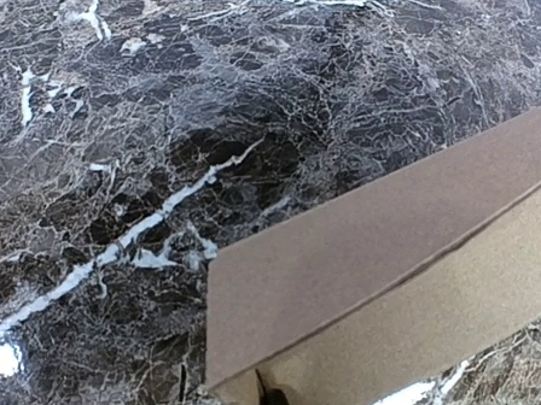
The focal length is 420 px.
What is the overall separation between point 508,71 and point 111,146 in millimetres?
311

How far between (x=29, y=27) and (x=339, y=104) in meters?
0.205

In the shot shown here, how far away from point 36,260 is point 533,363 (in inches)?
11.22

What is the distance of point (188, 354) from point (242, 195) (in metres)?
0.082

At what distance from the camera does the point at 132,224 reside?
0.191 metres

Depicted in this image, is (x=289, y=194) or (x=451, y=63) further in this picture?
(x=451, y=63)

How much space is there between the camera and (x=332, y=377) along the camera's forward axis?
10.0 centimetres

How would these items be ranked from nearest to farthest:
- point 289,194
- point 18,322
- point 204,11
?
point 18,322 → point 289,194 → point 204,11

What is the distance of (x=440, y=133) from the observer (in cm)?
25.3

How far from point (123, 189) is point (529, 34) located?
39.3cm

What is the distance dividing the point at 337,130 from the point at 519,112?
169mm

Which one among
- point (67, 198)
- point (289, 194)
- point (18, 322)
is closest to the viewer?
point (18, 322)

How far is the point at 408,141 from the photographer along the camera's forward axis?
0.245 m

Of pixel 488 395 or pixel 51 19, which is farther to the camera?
pixel 51 19

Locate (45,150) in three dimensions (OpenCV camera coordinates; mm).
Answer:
(-118, -27, 194)

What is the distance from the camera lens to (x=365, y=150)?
9.24 inches

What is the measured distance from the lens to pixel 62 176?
0.191m

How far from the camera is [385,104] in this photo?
0.251 metres

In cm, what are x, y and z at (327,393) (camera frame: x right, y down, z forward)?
(1.5, 5.0, 10.0)

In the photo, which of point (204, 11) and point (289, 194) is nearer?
point (289, 194)

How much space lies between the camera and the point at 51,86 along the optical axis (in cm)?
20.7

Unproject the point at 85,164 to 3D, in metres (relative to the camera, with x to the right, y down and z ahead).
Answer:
(-0.094, -0.019, 0.196)

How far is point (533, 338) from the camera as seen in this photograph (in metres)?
0.215
